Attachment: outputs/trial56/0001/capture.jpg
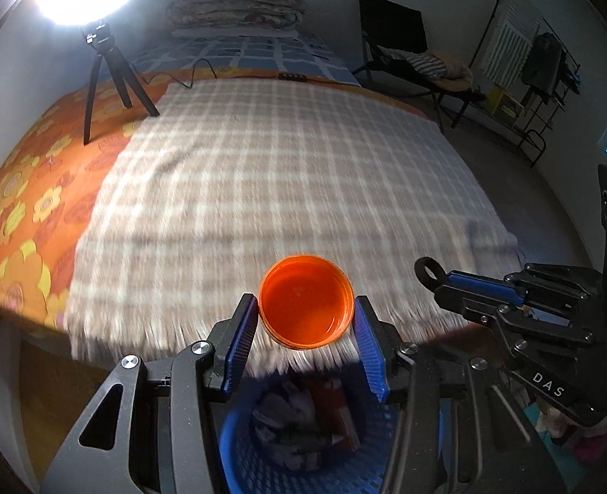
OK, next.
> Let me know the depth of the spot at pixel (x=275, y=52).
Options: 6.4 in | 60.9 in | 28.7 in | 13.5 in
28.7 in
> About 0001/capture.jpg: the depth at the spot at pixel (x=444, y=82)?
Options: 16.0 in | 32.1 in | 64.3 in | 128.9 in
32.1 in
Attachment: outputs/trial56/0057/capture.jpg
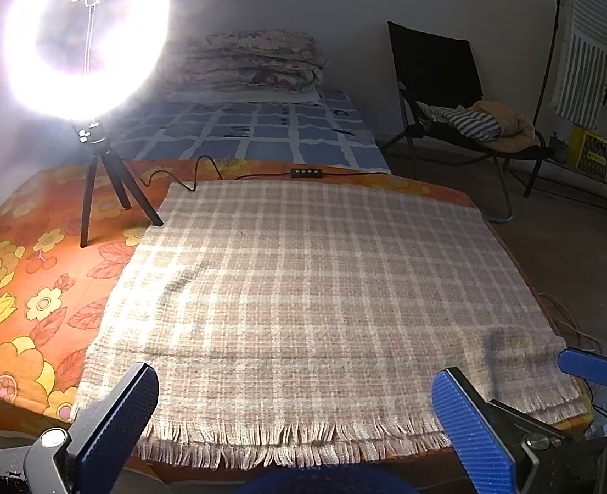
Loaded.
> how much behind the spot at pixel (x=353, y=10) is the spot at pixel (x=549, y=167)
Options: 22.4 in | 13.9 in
13.9 in
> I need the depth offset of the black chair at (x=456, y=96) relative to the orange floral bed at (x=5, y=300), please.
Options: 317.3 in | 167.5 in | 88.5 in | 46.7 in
46.7 in
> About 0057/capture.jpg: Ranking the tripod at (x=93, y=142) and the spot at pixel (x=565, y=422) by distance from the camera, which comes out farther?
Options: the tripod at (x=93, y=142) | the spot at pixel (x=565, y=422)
the tripod at (x=93, y=142)
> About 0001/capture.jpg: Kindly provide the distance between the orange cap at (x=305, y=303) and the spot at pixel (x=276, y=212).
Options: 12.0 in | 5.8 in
5.8 in
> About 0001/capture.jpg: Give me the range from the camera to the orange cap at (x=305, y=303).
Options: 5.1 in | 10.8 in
5.1 in
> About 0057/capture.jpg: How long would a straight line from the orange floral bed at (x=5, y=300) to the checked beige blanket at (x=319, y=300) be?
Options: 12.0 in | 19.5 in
19.5 in
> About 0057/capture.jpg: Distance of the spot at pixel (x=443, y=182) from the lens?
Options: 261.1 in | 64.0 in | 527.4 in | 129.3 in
64.0 in
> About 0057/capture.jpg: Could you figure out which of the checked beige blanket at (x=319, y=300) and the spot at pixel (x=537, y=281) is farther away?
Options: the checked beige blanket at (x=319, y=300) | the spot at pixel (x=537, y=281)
the spot at pixel (x=537, y=281)
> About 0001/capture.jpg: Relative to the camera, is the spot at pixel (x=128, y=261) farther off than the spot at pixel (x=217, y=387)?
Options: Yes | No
Yes
